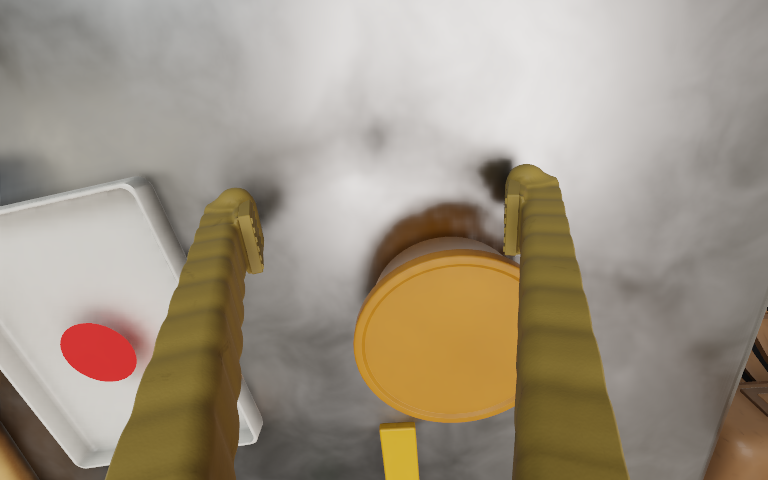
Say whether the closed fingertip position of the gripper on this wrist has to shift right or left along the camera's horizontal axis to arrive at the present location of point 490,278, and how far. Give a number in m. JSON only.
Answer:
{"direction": "right", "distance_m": 0.061}

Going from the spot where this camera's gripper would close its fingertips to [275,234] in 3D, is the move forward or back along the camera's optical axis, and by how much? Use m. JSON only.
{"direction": "forward", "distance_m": 0.028}

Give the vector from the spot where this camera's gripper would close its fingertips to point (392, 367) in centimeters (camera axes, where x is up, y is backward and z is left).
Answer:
(-9.8, -1.1, -0.7)

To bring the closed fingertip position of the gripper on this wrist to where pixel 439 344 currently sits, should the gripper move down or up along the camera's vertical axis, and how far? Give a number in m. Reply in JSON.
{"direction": "down", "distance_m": 0.081}

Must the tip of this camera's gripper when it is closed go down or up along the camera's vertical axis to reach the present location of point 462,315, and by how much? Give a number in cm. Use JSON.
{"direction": "down", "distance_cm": 6.2}

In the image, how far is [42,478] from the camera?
36.5 centimetres

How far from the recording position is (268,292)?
28.0 cm

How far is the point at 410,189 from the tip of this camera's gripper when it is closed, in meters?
0.03

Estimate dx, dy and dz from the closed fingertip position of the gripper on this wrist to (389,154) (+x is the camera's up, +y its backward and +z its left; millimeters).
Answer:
(33, -5, -5)

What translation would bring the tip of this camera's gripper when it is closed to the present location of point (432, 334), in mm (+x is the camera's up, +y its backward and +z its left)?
(-75, -1, -31)

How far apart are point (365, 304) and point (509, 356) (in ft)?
0.31

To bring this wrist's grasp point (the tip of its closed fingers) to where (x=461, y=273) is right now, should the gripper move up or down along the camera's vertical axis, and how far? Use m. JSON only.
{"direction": "down", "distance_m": 0.037}

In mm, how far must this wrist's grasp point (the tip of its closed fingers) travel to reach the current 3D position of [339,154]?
42

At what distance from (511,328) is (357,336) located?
0.09m

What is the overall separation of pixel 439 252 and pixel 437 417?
4.63 inches

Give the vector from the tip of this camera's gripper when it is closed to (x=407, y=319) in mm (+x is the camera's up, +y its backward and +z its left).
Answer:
(-65, 3, -16)

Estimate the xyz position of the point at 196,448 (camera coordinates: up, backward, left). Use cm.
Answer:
(-4.1, -7.7, 3.7)

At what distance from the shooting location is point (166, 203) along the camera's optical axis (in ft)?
0.83

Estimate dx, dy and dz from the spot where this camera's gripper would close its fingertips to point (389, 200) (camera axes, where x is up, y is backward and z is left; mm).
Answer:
(7, -17, -5)

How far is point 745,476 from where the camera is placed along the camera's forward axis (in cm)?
56.6
